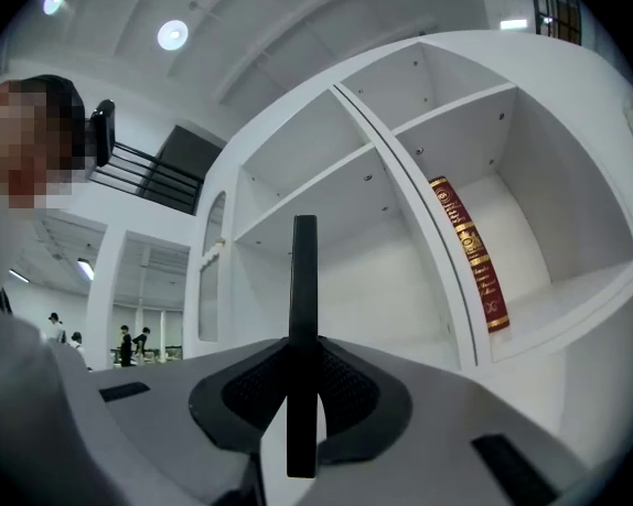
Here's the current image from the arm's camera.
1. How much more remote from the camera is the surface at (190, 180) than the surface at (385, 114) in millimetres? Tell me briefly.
About 1773 millimetres.
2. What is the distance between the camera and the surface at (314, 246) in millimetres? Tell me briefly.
About 114 millimetres from the camera.
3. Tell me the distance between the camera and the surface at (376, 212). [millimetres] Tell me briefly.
The camera is 402 millimetres from the surface at (376, 212).
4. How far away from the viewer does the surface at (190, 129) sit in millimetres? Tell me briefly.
The camera is 2472 millimetres from the surface at (190, 129).
